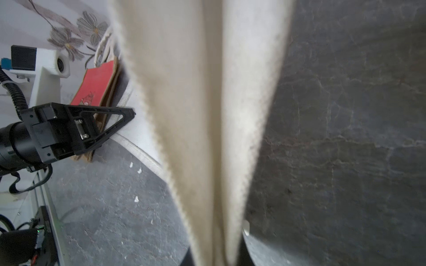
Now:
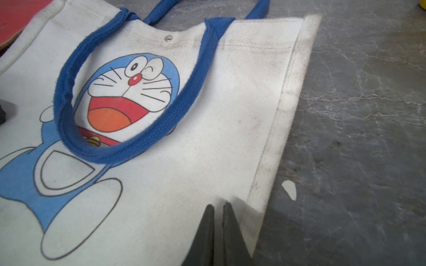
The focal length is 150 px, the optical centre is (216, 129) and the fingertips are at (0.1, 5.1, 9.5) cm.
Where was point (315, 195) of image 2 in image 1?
[262, 235]
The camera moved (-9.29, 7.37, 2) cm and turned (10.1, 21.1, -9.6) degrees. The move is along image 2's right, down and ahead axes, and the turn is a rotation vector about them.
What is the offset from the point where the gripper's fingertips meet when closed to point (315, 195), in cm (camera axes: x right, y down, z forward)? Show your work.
In image 1: (262, 235)
Lens distortion: small
Without the rotation = (262, 235) rotated by (-10.1, -21.1, 9.6) degrees = (185, 280)
Disparity in x = 185 - 315 = -130 px
Pixels from centre = 185 - 216 = -31 px
Depth = (focal length * move right - pixels from centre * move ahead) / disparity = (150 * (-9.29) - (-31) * 2) / (-130) = (-1393.5 - (-62)) / (-130) = -1331.5 / (-130) = 10.2 cm
Right of the camera ~ 6.7 cm
Down from the camera ~ 4.2 cm
From the fingertips = (right, down, depth) - fingertips = (6.7, 4.2, 10.2) - (0.1, 5.1, 9.5) = (6.6, -0.9, 0.7) cm
Between the fingers? no
